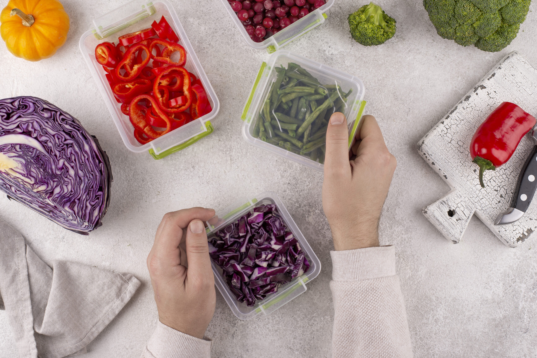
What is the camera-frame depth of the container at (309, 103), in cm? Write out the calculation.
Opposite edges: (254, 86), (356, 127)
Actual size across the line of sight ≈ 12.7 cm
Size in the image = √((356 - 254)² + (127 - 86)²) = 110 px
Focal length ≈ 750 px
Distance from the camera = focal length · actual size / size in the image = 750 · 12.7 / 110 = 86.6 cm
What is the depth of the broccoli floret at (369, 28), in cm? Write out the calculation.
Opposite edges: (348, 23), (395, 23)
Actual size across the line of sight ≈ 5.5 cm
Size in the image = 395 - 348 = 47 px
Distance from the camera = focal length · actual size / size in the image = 750 · 5.5 / 47 = 87.8 cm
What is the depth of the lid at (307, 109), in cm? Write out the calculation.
Opposite edges: (254, 84), (357, 126)
Actual size across the line of sight ≈ 12.8 cm
Size in the image = √((357 - 254)² + (126 - 84)²) = 111 px
Distance from the camera = focal length · actual size / size in the image = 750 · 12.8 / 111 = 86.5 cm
